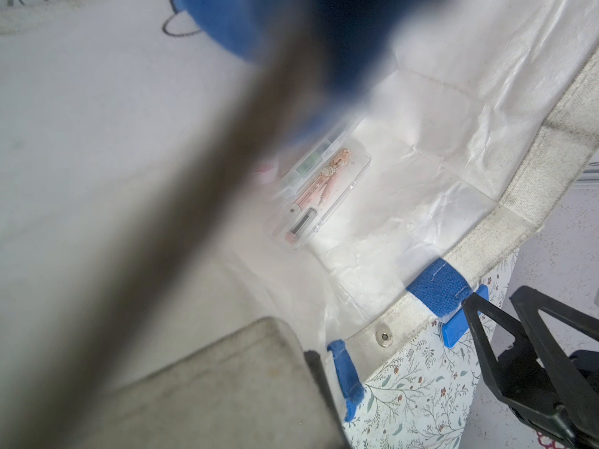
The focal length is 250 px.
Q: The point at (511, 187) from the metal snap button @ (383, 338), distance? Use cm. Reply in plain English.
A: The distance is about 12.8 centimetres.
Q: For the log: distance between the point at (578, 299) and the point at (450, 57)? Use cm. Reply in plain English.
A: My estimate is 70.9 centimetres.
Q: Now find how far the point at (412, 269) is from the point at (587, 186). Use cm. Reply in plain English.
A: It comes to 78.5 centimetres.
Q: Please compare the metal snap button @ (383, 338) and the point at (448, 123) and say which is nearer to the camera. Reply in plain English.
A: It looks like the metal snap button @ (383, 338) is nearer.
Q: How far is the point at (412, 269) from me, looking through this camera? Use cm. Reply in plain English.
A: It's about 17.9 centimetres away.
